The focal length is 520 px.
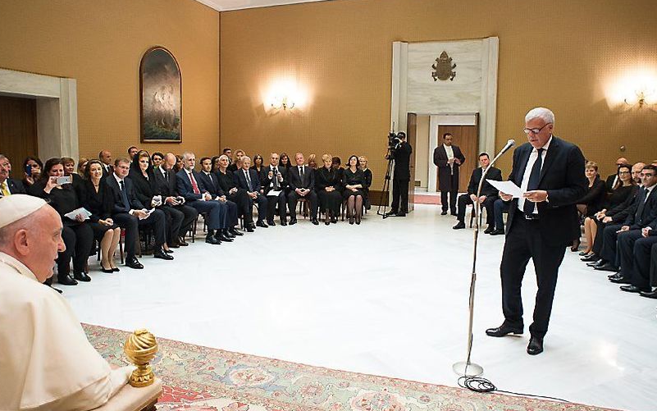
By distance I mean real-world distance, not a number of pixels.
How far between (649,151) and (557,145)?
8.91m

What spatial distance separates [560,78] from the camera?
11898 mm

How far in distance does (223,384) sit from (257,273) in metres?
3.23

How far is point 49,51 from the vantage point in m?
9.55

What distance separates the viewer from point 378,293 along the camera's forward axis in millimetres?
5841

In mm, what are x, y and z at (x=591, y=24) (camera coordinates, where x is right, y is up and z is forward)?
(5799, 3989, 11574)

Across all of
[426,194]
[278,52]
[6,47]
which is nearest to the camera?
[6,47]

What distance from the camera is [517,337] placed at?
452 cm

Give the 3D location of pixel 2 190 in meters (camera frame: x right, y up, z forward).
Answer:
(-3.55, 0.16, 5.67)

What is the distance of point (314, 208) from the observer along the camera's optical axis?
11.4 metres

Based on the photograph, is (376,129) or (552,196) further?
(376,129)

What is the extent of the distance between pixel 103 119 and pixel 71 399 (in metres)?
10.4

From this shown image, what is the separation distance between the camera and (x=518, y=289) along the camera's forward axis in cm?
449

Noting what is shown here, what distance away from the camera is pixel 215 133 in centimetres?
1468

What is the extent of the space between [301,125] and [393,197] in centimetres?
330

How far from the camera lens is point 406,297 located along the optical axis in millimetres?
5697

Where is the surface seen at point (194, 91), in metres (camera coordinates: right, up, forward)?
(-3.48, 2.96, 13.62)

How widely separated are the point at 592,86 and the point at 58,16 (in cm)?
1107

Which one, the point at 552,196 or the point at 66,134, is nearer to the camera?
the point at 552,196

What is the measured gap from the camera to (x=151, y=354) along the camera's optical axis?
1.57 m

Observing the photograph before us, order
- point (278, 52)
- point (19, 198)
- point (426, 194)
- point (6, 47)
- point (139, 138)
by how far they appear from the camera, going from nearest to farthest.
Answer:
1. point (19, 198)
2. point (6, 47)
3. point (139, 138)
4. point (278, 52)
5. point (426, 194)

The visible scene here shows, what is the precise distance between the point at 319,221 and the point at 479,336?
714 centimetres

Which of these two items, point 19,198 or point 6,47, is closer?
point 19,198
